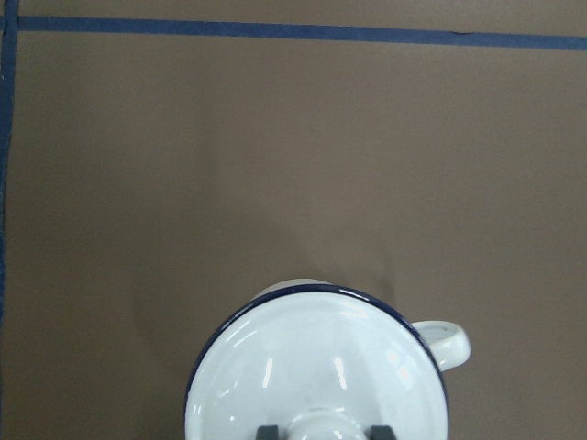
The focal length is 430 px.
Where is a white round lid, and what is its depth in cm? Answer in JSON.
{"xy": [310, 370], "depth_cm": 17.0}
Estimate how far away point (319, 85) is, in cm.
28.4
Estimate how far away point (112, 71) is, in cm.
27.9
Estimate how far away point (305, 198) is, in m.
0.283
